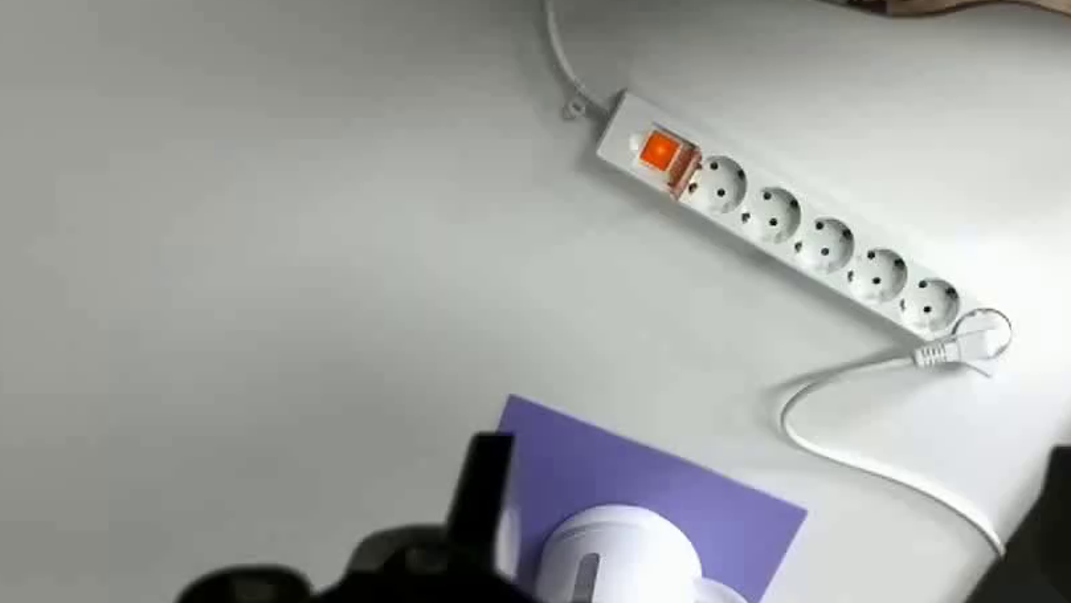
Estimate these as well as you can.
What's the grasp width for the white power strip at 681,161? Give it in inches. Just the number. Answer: 2.0
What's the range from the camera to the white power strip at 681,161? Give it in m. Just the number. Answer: 0.660
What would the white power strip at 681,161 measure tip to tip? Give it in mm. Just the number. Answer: 283
